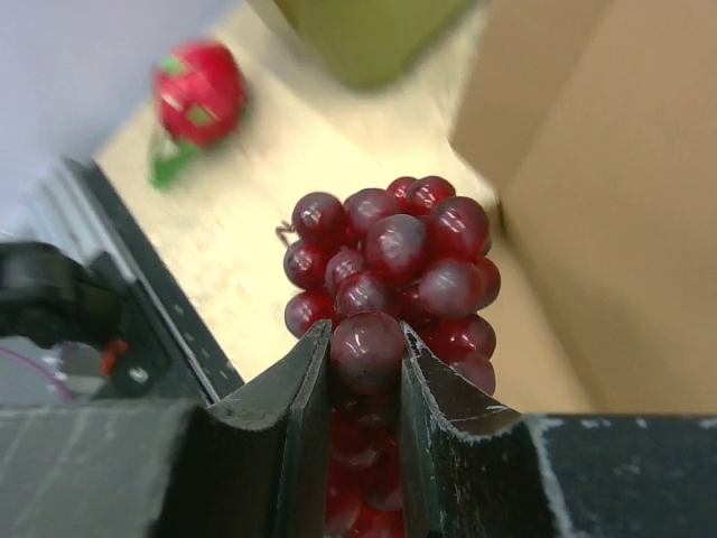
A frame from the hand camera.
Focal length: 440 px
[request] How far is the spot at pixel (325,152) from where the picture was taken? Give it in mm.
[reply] ~482 millimetres.
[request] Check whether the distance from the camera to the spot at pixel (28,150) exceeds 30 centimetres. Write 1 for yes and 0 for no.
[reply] 1
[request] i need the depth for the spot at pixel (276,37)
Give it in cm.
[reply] ~56.6 centimetres.
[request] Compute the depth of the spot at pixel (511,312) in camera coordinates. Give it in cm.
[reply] ~36.2 centimetres.
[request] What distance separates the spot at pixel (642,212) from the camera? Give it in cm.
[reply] ~20.3 centimetres.
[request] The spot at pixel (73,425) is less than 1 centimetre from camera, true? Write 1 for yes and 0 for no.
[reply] 0
